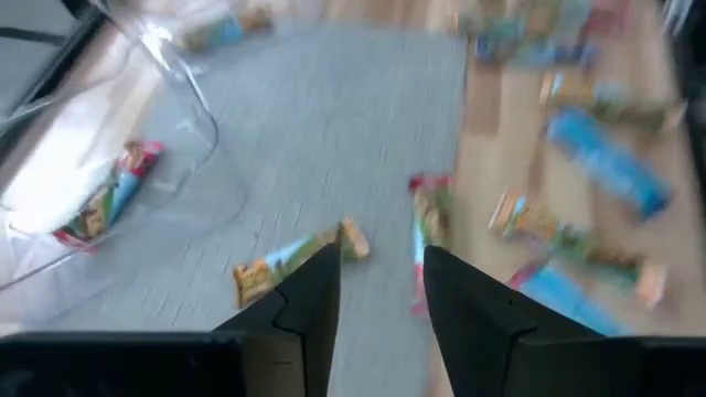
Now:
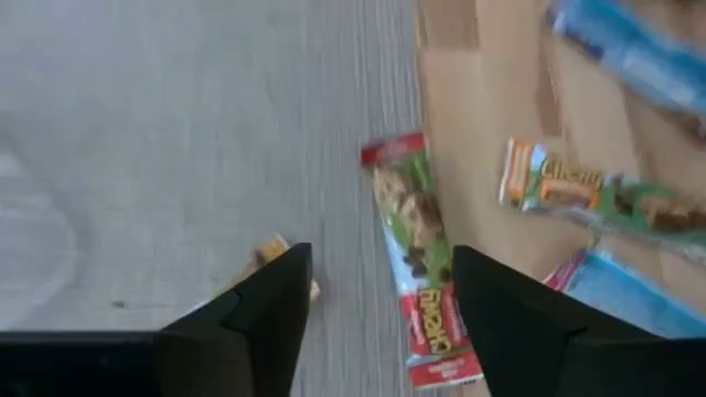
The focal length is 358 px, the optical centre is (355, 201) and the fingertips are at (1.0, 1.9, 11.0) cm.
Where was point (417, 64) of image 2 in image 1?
[456, 141]
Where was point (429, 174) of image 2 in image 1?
[448, 201]
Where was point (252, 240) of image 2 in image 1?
[337, 216]
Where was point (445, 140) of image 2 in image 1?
[463, 189]
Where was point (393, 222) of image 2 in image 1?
[420, 220]
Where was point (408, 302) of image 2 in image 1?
[418, 268]
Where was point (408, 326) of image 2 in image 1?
[416, 280]
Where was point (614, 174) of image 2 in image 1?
[566, 224]
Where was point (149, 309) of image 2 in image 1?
[271, 242]
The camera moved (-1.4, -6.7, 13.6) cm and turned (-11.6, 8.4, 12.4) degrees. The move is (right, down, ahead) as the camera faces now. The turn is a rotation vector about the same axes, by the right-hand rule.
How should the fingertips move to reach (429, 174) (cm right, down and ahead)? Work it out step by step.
Match in image 1: (448, 201)
Lens distortion: small
Without the rotation = (448, 201) rotated by (11.6, -8.4, -12.4) degrees = (386, 114)
Disparity in y = 114 - 174 = -60 px
Pixels from centre = 114 - 201 = -87 px
Depth = (focal length × move down - pixels from centre × move ahead) / disparity = (358 × (-6.7) - (-87) × 13.6) / (-60) = (-2398.6 - (-1183.2)) / (-60) = -1215.4 / (-60) = 20.3 cm
Right of the camera = (x - centre x) × depth / focal length = (429 - 355) × 20.3 / 358 = 4.2 cm
Down from the camera = (y - centre y) × depth / focal length = (174 - 201) × 20.3 / 358 = -1.5 cm
Offset = (right, down, depth) - fingertips = (4.2, -1.5, 20.3) - (1.0, 1.9, 11.0) = (3.2, -3.4, 9.3) cm
Is that point where the fingertips would close? no
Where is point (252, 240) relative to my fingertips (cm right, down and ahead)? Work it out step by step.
Match in image 1: (337, 216)
Lens distortion: small
Without the rotation = (337, 216) rotated by (11.6, -8.4, -12.4) degrees = (279, 153)
Disparity in y = 153 - 240 = -87 px
Pixels from centre = 153 - 201 = -48 px
Depth = (focal length × move down - pixels from centre × move ahead) / disparity = (358 × (-6.7) - (-48) × 13.6) / (-87) = (-2398.6 - (-652.8)) / (-87) = -1745.8 / (-87) = 20.1 cm
Right of the camera = (x - centre x) × depth / focal length = (252 - 355) × 20.1 / 358 = -5.8 cm
Down from the camera = (y - centre y) × depth / focal length = (240 - 201) × 20.1 / 358 = 2.2 cm
Offset = (right, down, depth) - fingertips = (-5.8, 2.2, 20.1) - (1.0, 1.9, 11.0) = (-6.8, 0.3, 9.1) cm
Is that point where the fingertips would close? no
